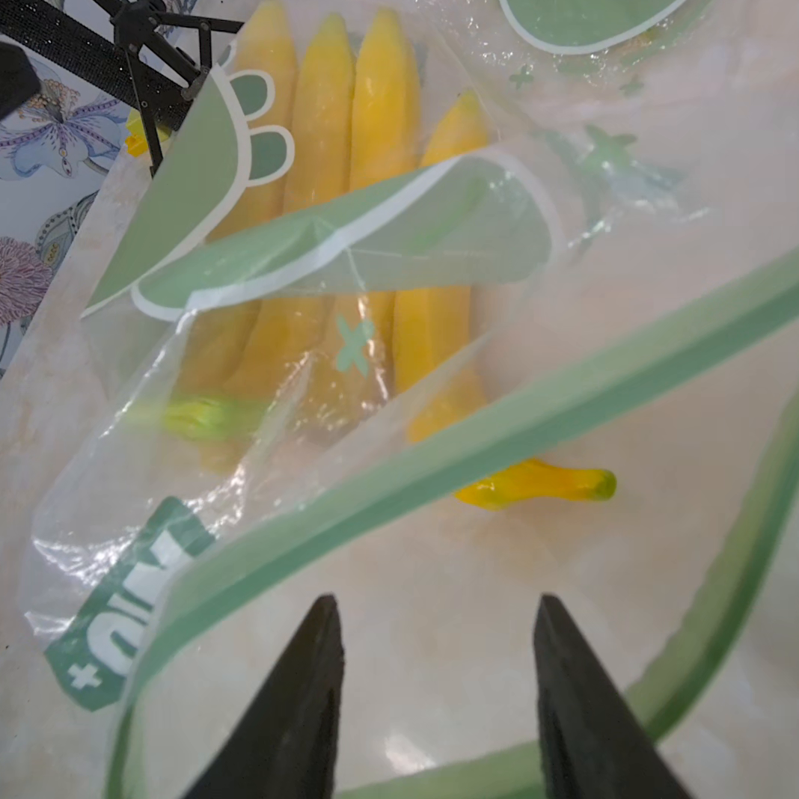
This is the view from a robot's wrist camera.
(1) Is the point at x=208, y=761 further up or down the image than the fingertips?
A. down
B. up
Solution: A
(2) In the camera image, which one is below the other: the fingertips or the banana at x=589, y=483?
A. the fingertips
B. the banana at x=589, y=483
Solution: A
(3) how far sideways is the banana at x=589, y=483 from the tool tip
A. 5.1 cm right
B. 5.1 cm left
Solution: A
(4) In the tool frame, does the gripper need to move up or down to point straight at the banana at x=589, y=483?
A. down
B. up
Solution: A
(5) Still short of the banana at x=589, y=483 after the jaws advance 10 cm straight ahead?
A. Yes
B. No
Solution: B
